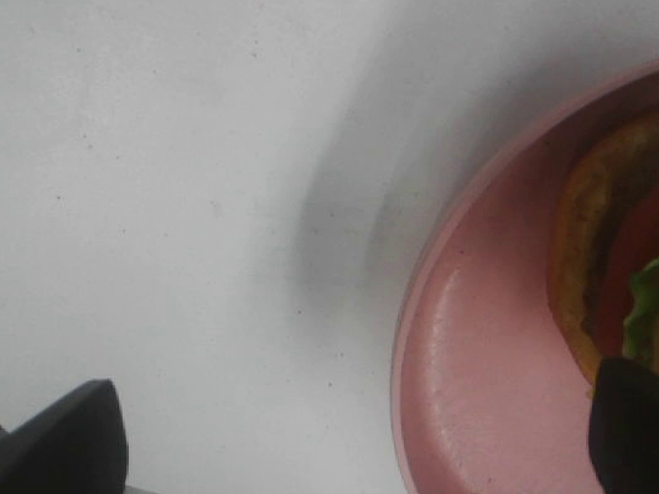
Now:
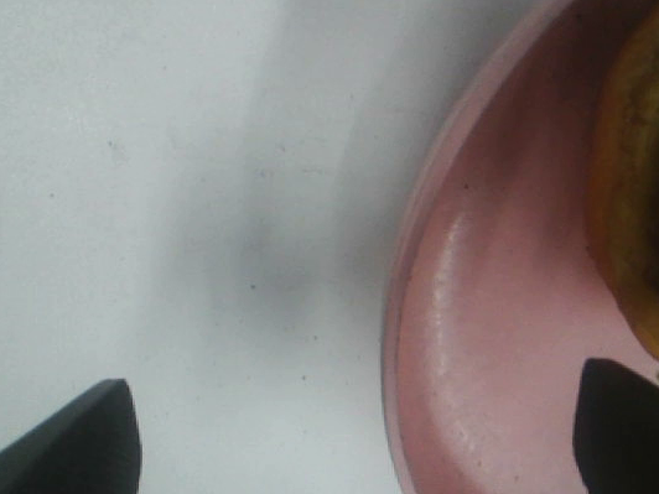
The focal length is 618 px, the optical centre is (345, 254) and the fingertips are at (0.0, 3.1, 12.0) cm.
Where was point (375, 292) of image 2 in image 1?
[389, 323]
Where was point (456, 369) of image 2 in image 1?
[446, 388]
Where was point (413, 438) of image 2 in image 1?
[410, 437]
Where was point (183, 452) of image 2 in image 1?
[233, 434]
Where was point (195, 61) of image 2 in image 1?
[277, 150]
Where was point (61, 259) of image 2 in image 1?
[166, 280]
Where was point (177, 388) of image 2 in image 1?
[236, 382]
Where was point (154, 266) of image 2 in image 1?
[231, 291]
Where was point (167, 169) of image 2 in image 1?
[249, 223]
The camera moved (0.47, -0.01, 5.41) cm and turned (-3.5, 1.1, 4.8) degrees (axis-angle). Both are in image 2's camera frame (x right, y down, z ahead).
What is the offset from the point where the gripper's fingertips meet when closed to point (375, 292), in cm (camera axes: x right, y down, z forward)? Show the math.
Same point in image 1: (389, 323)
Lens distortion: small
With the camera's turn undone = (389, 323) rotated by (3.5, -1.1, -4.8) degrees = (381, 282)
Disparity in y = 282 − 292 = -10 px
Pixels from centre = 282 − 254 = 28 px
Depth = (focal length × move down − pixels from centre × move ahead) / disparity = (618 × (-0.01) − 28 × 5.41) / (-10) = (-6.18 − 151.48) / (-10) = -157.66 / (-10) = 15.8 cm
Right of the camera = (x − centre x) × depth / focal length = (375 − 345) × 15.8 / 618 = 0.8 cm
Down from the camera = (y − centre y) × depth / focal length = (292 − 254) × 15.8 / 618 = 1.0 cm
From the fingertips = (right, down, depth) − fingertips = (0.8, 1.0, 15.8) − (0.0, 3.1, 12.0) = (0.8, -2.1, 3.8) cm
If I closed now, would that point be between the fingertips? no
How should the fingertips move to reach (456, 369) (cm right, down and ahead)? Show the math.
Same point in image 1: (446, 388)
Lens distortion: small
With the camera's turn undone = (446, 388) rotated by (3.5, -1.1, -4.8) degrees = (442, 340)
Disparity in y = 340 − 369 = -29 px
Pixels from centre = 340 − 254 = 86 px
Depth = (focal length × move down − pixels from centre × move ahead) / disparity = (618 × (-0.01) − 86 × 5.41) / (-29) = (-6.18 − 465.26) / (-29) = -471.44 / (-29) = 16.3 cm
Right of the camera = (x − centre x) × depth / focal length = (456 − 345) × 16.3 / 618 = 2.9 cm
Down from the camera = (y − centre y) × depth / focal length = (369 − 254) × 16.3 / 618 = 3.0 cm
From the fingertips = (right, down, depth) − fingertips = (2.9, 3.0, 16.3) − (0.0, 3.1, 12.0) = (2.9, -0.1, 4.3) cm
If I closed now, would that point be between the fingertips? no
